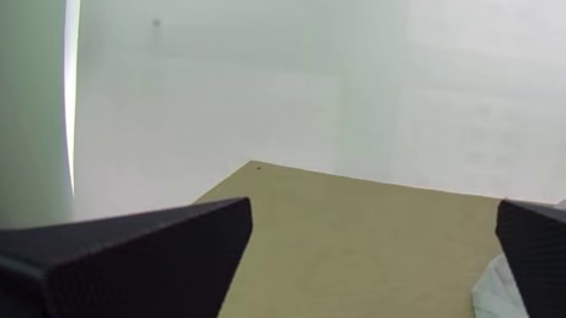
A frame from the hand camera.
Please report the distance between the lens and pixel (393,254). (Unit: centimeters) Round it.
Depth: 39 cm.
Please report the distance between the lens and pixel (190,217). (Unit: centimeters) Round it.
Depth: 8 cm.
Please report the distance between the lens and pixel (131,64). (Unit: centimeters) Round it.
Depth: 68 cm.
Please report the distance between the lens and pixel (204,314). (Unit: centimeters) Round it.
Depth: 9 cm.
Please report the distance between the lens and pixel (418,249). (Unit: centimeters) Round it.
Depth: 40 cm.
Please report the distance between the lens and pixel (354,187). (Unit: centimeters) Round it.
Depth: 55 cm.
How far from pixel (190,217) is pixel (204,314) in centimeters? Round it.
Looks like 2 cm.
